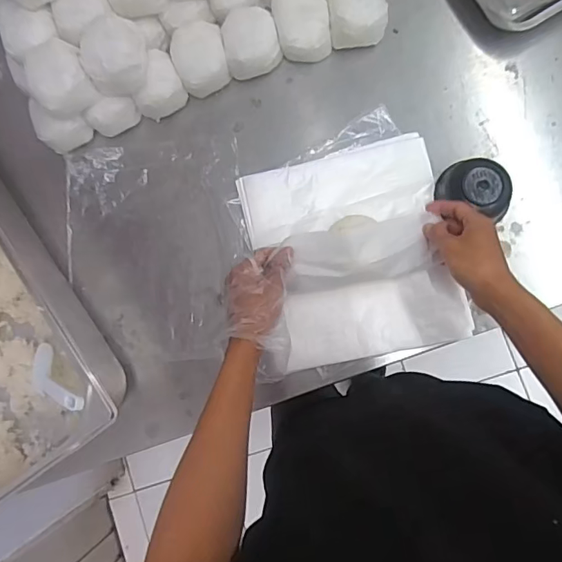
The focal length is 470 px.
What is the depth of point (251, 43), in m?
0.61
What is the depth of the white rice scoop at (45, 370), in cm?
58.1
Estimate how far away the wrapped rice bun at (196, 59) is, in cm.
65.2
